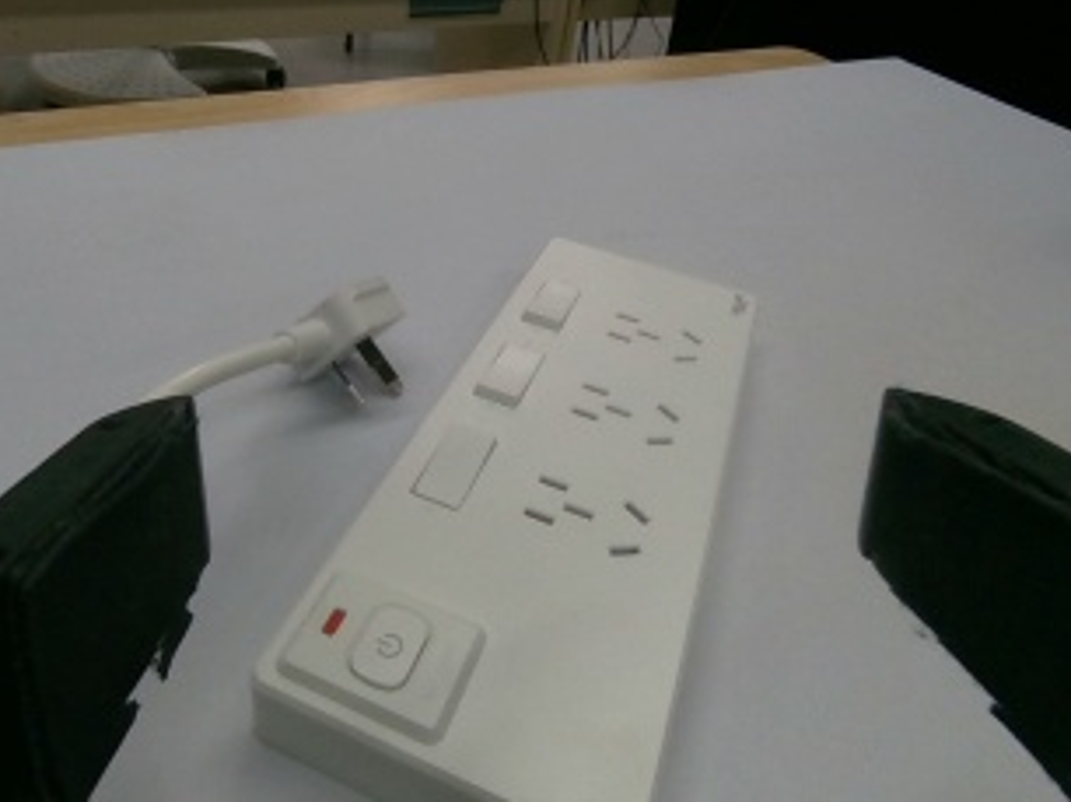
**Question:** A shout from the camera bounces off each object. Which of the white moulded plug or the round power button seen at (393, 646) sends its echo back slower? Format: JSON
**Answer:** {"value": "the white moulded plug"}

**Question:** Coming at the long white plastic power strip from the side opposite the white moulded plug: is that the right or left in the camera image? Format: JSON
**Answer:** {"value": "right"}

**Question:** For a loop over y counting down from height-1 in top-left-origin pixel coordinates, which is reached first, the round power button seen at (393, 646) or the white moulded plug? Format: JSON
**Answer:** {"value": "the round power button"}

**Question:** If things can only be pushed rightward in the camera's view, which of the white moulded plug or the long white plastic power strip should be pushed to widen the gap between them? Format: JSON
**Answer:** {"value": "the long white plastic power strip"}

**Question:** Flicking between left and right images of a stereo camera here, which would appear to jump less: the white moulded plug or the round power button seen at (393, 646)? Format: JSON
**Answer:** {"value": "the white moulded plug"}

